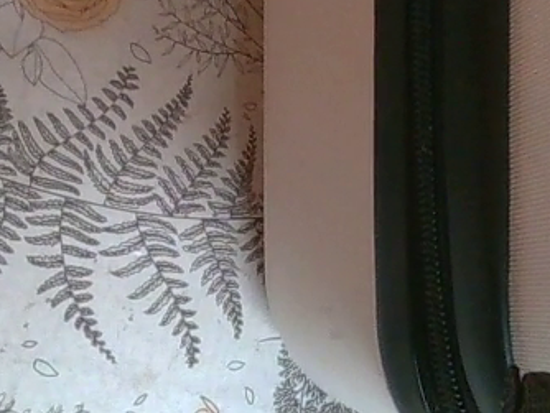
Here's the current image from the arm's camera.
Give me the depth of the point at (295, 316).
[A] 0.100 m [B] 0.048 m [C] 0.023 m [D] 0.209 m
D
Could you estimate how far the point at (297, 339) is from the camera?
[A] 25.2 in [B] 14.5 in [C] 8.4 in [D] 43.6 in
C
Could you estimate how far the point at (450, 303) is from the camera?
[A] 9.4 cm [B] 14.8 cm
B
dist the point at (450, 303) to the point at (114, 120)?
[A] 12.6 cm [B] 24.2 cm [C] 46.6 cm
A
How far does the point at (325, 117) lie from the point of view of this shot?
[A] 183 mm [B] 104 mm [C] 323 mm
A
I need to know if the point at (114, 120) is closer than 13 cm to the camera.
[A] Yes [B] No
B
